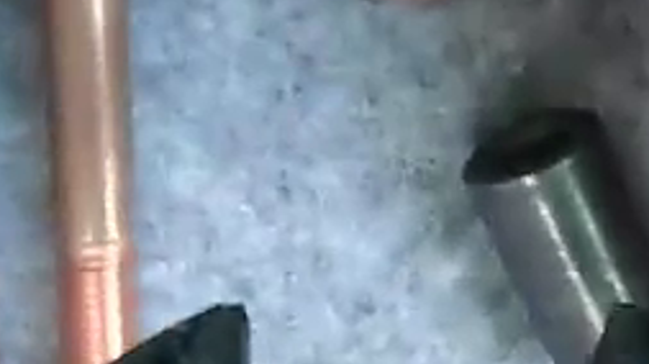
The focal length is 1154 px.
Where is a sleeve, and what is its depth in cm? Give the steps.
Pixel: (555, 231)
Edge pixels: (512, 276), (643, 211)
Span in pixels = sqrt((643 - 512)^2 + (276 - 211)^2) = 146 px
Real span: about 1.9 cm
Distance from the camera = focal length * real span / span in pixels = 1154 * 1.9 / 146 = 15.0 cm
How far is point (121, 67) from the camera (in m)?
0.132
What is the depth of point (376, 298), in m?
0.152
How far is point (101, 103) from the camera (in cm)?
13.1
